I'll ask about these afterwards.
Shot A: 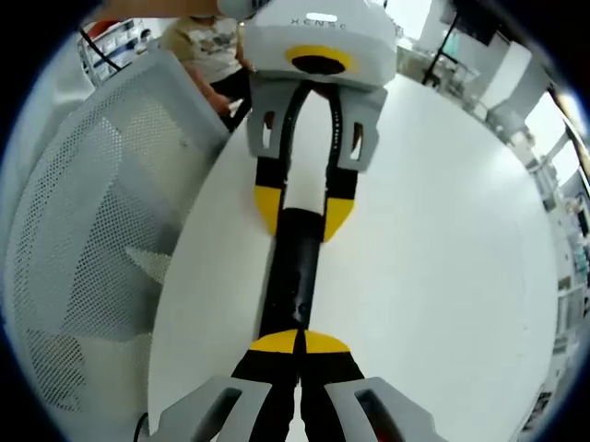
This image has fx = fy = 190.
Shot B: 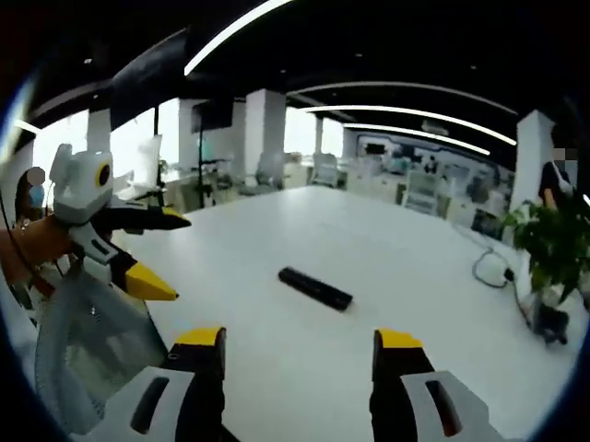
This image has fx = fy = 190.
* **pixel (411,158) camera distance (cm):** 383.4
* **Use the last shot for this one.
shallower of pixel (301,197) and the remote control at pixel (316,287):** remote control at pixel (316,287)
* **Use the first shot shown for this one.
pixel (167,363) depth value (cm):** 12.3
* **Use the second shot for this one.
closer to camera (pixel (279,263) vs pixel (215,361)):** pixel (215,361)
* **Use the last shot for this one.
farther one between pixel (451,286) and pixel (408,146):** pixel (408,146)
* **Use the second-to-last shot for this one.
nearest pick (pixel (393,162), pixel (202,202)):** pixel (202,202)
